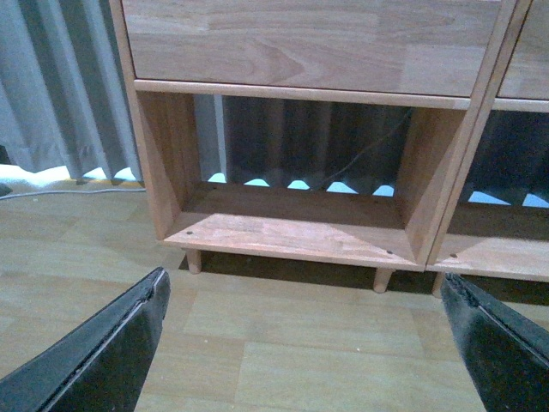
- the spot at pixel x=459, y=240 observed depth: 76 centimeters
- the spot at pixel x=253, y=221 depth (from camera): 84 centimeters
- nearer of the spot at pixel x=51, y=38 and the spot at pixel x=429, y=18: the spot at pixel x=429, y=18
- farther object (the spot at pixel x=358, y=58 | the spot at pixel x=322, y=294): the spot at pixel x=322, y=294
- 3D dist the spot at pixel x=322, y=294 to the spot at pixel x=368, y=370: 20 centimeters
